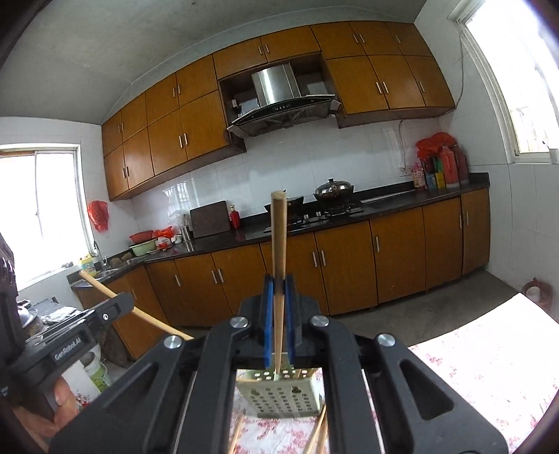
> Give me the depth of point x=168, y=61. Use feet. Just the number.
4.9
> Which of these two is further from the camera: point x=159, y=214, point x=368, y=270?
point x=159, y=214
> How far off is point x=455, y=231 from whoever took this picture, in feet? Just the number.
4.0
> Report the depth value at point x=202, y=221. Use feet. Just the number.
6.7
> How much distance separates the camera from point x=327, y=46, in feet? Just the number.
4.1
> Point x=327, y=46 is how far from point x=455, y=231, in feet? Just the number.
5.8
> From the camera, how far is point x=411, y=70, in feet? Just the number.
3.9
